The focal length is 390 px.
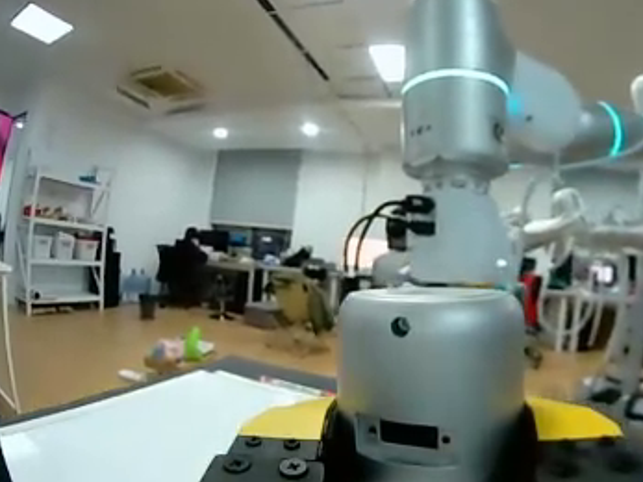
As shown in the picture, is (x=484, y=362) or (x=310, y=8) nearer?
(x=484, y=362)

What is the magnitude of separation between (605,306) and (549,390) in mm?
1921

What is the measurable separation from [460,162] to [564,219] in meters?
1.135

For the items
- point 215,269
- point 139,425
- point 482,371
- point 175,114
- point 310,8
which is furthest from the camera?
point 215,269

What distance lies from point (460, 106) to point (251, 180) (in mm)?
5709

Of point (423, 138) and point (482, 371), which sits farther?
point (423, 138)

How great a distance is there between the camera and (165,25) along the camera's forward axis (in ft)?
8.977

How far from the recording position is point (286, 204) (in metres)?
5.560

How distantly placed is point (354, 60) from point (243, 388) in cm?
315.7

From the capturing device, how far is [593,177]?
3752mm

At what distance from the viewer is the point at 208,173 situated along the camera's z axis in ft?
20.356

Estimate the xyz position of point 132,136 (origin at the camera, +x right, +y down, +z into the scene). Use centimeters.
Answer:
(-271.4, -136.7, 488.7)

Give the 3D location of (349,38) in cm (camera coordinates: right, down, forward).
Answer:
(13.4, -157.3, 278.6)

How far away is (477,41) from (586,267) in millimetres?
4703

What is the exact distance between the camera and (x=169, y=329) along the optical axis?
158.61 inches

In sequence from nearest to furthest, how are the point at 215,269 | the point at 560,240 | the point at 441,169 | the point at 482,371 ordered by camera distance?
the point at 482,371
the point at 441,169
the point at 560,240
the point at 215,269

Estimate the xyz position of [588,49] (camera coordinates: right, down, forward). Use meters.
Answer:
(1.845, -1.445, 2.122)

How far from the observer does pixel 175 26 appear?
108.98 inches

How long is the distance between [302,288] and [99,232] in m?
2.858

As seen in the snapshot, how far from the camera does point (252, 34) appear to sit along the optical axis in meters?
2.866

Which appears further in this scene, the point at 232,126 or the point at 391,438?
the point at 232,126

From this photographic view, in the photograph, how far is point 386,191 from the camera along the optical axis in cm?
499.8

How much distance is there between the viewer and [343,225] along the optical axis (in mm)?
5183
